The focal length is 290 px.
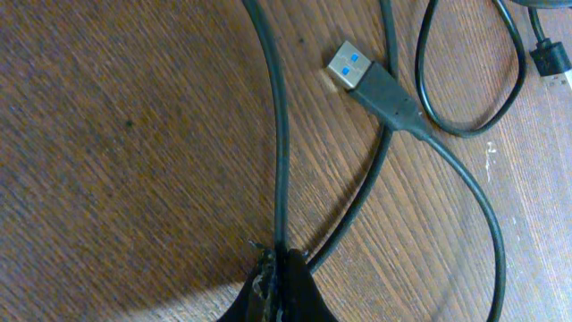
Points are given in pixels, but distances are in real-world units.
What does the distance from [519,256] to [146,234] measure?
20.8 centimetres

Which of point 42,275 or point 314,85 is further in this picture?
point 314,85

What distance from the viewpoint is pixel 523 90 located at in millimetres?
167

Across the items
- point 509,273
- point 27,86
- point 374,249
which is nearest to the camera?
point 27,86

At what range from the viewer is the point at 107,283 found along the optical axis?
77 mm

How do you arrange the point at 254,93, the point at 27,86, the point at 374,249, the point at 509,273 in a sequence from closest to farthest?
the point at 27,86 < the point at 254,93 < the point at 374,249 < the point at 509,273

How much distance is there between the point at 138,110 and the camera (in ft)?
0.256

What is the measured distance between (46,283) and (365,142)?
0.107m

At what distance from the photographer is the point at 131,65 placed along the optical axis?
0.252 feet

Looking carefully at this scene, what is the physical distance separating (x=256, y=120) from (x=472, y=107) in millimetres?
116

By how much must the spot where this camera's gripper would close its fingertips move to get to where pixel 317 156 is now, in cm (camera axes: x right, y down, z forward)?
(1.2, -3.6, 1.0)

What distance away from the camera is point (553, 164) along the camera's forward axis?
0.621 feet

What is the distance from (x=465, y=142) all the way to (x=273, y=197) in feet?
0.352

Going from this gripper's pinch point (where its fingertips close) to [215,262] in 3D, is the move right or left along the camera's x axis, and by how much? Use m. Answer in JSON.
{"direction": "left", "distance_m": 0.021}

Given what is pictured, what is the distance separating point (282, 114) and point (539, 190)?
0.186 m

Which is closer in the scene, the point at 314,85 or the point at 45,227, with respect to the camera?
the point at 45,227

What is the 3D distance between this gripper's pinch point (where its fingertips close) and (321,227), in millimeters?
20

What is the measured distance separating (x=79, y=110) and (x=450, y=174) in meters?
0.150

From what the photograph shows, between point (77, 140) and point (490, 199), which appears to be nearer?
point (77, 140)

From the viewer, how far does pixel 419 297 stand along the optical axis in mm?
135

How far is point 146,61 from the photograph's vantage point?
0.078 metres

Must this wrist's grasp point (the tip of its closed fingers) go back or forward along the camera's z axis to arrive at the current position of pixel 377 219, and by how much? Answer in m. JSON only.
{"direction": "forward", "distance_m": 0.024}

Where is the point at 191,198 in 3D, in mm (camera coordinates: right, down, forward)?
(-28, 11, 86)

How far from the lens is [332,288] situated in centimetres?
11.1

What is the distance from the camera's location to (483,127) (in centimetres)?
14.8

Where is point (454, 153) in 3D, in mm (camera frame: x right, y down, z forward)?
(82, -4, 141)

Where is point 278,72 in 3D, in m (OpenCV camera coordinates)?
(-0.003, -0.029, 0.095)
